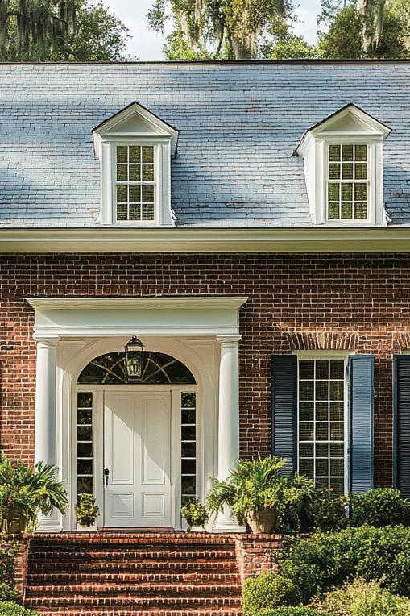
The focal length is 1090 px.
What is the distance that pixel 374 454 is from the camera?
14.7 metres

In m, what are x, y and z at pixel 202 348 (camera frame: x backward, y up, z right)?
(-15.71, -0.59, -0.04)

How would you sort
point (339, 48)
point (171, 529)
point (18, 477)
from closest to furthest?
point (18, 477)
point (171, 529)
point (339, 48)

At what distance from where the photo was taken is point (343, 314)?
1487 centimetres

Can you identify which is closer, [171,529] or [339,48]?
[171,529]

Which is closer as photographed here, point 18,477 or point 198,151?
point 18,477

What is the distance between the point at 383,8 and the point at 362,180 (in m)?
15.4

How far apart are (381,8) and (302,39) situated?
5.34 m

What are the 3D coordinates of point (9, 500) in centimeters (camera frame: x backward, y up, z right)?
(-1304, -231, -235)

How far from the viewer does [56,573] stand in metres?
13.3

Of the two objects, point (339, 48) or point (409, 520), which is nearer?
point (409, 520)

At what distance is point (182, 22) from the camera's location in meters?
31.4

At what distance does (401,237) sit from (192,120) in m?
4.10

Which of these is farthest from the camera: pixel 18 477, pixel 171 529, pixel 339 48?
pixel 339 48

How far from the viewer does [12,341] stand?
574 inches

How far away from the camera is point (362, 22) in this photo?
28.9 metres

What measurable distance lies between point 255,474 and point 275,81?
729 centimetres

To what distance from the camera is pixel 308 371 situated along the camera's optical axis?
1506 centimetres

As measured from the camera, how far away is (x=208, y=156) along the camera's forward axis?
52.9ft

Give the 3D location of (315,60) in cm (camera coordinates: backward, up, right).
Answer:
(-1800, 408, 182)

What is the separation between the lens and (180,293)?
14742mm

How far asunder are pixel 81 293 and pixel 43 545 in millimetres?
3350

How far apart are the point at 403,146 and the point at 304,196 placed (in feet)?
6.62
